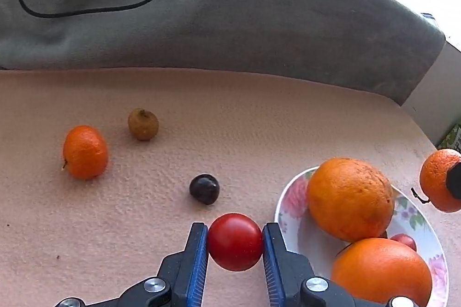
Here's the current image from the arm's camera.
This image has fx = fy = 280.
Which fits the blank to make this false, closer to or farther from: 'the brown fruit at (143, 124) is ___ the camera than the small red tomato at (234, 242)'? closer to
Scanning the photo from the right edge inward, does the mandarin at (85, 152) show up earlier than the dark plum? no
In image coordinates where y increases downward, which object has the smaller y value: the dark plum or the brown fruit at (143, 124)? the brown fruit
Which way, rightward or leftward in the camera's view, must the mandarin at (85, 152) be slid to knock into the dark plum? rightward
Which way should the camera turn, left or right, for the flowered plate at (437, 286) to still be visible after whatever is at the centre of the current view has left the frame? right
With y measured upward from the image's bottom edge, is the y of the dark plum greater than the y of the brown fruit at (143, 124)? no
